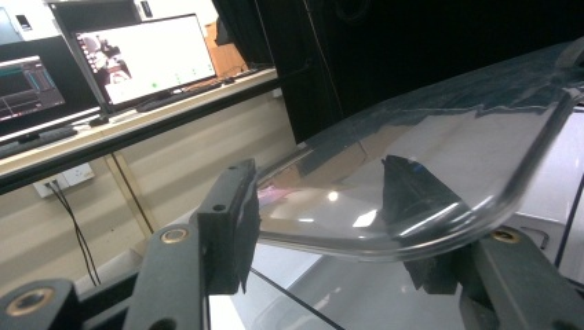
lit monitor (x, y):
(141, 58)
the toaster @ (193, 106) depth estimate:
not in the image
